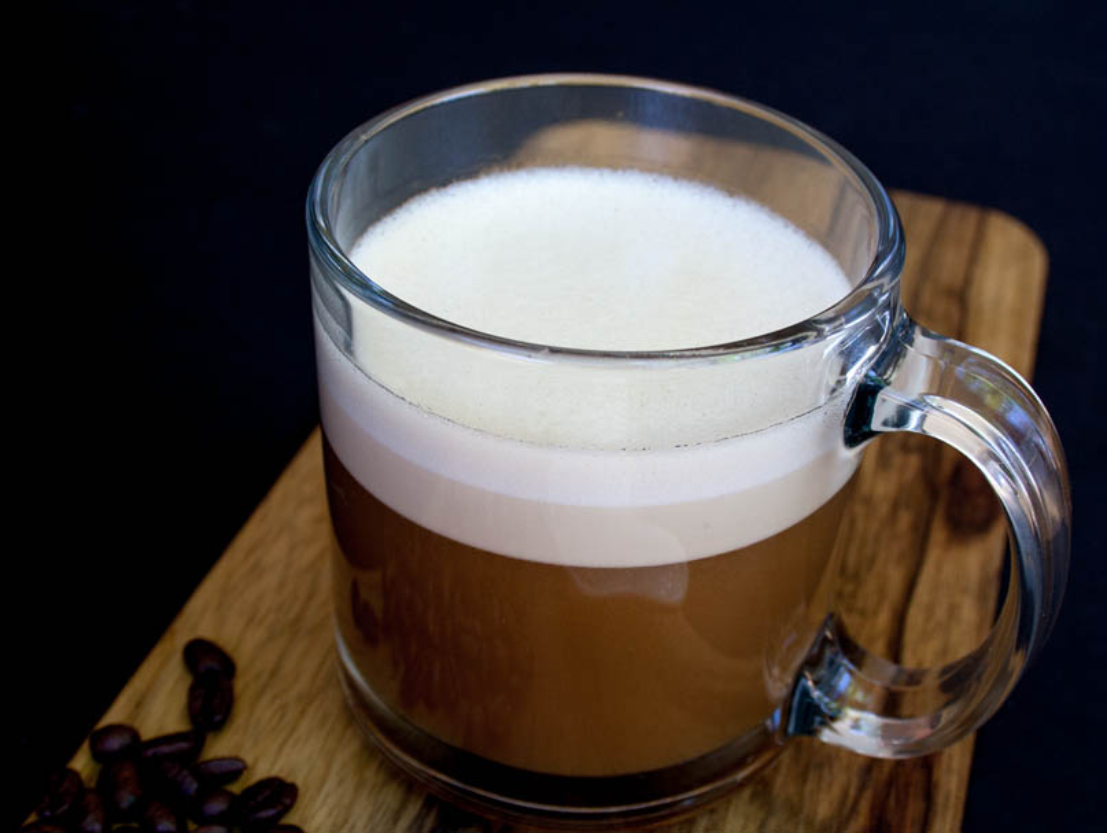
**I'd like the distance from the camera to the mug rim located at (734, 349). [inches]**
Close to 12in.

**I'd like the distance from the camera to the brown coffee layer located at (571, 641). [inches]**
Close to 13in.

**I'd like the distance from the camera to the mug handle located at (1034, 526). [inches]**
Close to 13in.

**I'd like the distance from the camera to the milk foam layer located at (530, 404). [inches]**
Close to 12in.

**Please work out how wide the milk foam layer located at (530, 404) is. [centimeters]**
About 8cm, judging by the image.

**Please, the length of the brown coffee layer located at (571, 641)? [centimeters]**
7cm.

